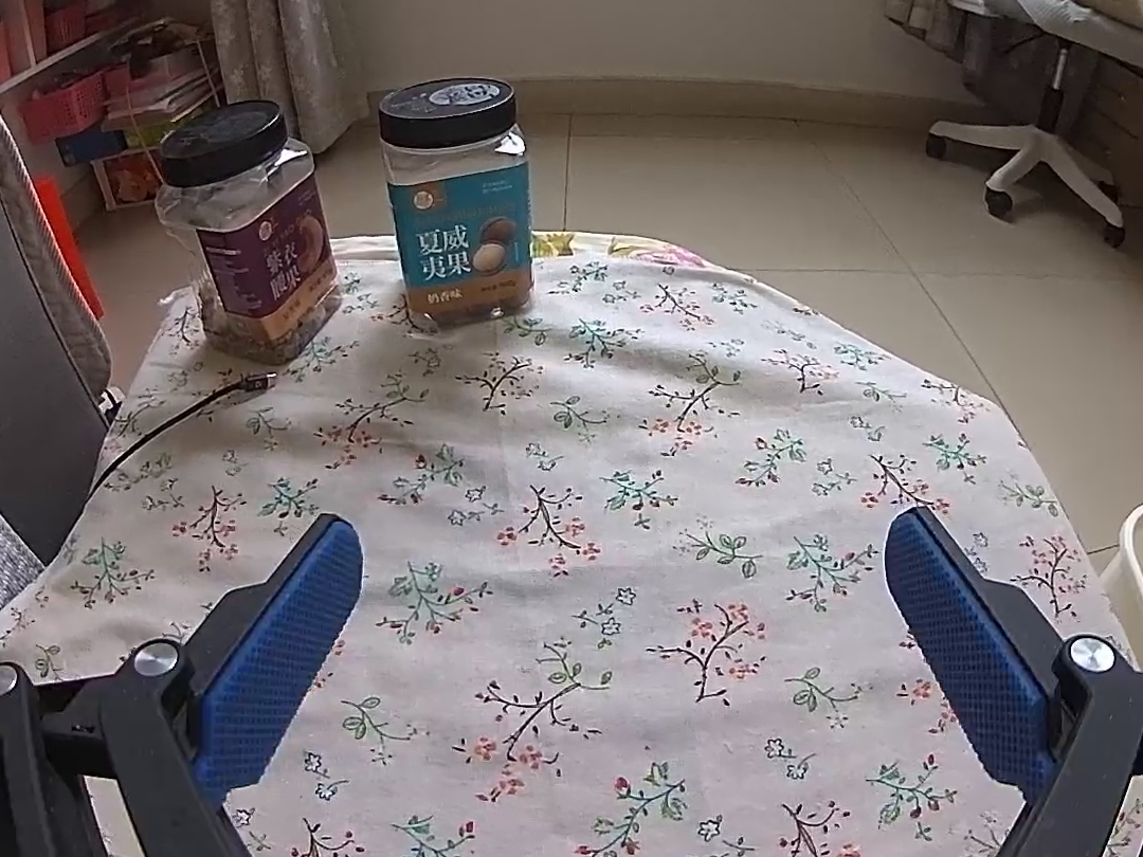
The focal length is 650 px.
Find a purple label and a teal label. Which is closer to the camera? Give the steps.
Purple label: pixel (257, 233), depth ≈ 36.8 cm
Teal label: pixel (458, 212), depth ≈ 41.1 cm
Compare the depths: 36.8 < 41.1
Closer: purple label
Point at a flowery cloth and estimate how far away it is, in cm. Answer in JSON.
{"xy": [596, 487], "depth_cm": 36.0}
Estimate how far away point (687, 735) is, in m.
0.246
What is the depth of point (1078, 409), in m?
0.787
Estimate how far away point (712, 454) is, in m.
0.380
